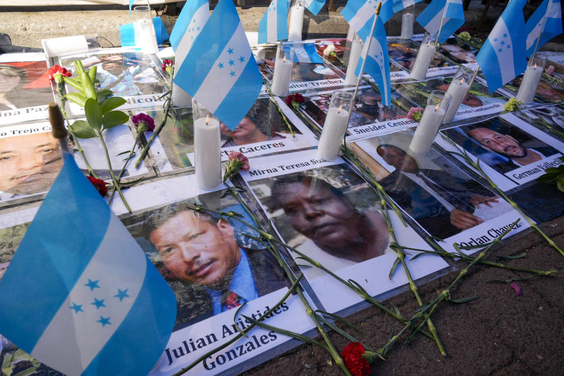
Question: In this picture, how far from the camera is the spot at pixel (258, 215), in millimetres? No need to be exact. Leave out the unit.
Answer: 649

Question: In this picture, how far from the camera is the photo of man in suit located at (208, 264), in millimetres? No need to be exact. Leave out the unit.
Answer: 565

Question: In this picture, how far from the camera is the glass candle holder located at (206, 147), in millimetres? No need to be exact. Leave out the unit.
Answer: 641

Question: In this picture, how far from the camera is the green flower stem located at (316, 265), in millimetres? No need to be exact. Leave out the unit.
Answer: 573

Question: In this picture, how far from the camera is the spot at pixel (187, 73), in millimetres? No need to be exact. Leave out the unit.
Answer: 590

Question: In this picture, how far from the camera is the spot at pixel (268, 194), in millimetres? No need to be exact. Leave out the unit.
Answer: 689

